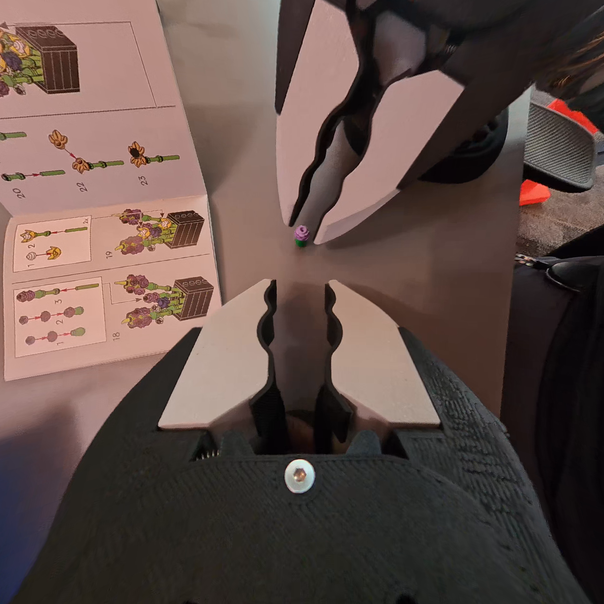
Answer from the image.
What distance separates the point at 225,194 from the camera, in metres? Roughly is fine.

0.18 metres.

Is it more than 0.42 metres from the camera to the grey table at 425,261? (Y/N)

N.

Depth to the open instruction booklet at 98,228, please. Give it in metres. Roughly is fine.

0.16 metres.

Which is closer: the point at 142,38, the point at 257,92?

The point at 142,38.

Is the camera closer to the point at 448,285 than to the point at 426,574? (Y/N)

N.

